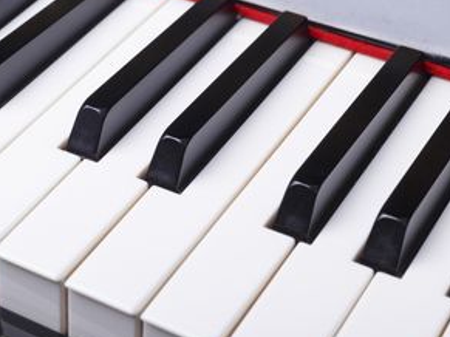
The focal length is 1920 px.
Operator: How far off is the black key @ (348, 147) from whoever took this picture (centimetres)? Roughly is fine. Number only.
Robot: 60
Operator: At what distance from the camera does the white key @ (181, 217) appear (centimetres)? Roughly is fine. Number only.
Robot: 59
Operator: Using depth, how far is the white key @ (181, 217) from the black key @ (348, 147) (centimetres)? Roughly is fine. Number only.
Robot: 6
